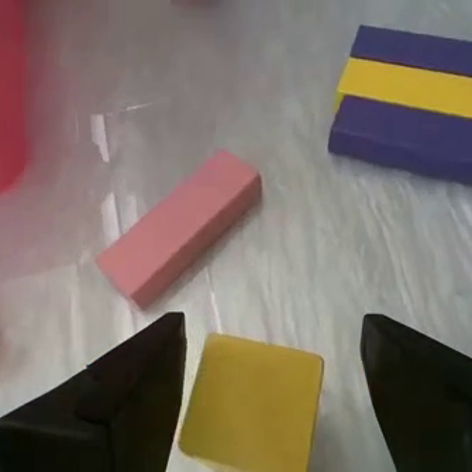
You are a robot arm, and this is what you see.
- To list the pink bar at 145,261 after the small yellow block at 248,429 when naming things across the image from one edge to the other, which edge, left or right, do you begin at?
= right
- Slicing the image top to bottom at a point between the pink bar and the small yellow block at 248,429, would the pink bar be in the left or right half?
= left
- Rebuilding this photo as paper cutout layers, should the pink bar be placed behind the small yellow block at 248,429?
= yes
